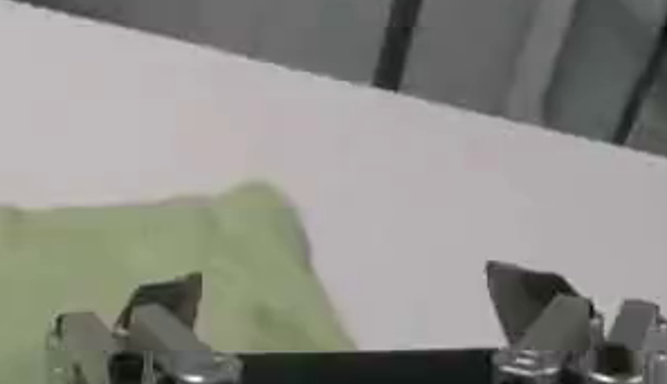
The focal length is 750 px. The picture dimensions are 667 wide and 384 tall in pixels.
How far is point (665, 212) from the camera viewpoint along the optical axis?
1.263 ft

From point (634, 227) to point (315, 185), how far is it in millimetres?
159

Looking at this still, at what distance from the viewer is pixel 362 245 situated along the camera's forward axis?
1.014 feet

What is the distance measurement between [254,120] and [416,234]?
0.353ft

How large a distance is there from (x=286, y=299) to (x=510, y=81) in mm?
1572

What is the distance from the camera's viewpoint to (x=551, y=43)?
5.056ft

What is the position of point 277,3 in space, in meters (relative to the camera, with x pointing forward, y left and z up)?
(1.729, 0.133, 0.446)

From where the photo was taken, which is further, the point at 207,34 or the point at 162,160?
the point at 207,34

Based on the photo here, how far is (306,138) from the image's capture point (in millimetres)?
371

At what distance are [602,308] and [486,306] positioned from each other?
5.1cm

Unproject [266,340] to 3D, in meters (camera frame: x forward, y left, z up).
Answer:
(0.257, 0.023, -0.050)

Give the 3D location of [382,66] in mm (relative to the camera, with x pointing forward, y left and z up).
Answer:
(1769, -118, 302)

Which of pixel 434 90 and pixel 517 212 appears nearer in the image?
pixel 517 212

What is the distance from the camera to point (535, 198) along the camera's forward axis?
14.54 inches

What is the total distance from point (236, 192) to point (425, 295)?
0.09 m

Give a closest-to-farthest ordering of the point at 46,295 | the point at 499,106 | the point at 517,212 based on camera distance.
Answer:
the point at 46,295
the point at 517,212
the point at 499,106

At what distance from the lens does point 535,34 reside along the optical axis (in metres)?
1.65

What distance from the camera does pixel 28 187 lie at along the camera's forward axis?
296mm

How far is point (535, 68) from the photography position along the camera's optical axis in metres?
1.61

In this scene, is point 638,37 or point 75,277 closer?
point 75,277

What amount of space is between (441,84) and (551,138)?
54.29 inches

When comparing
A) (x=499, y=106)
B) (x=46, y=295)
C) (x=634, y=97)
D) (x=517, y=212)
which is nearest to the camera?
(x=46, y=295)

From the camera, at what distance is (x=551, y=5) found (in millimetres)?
1574
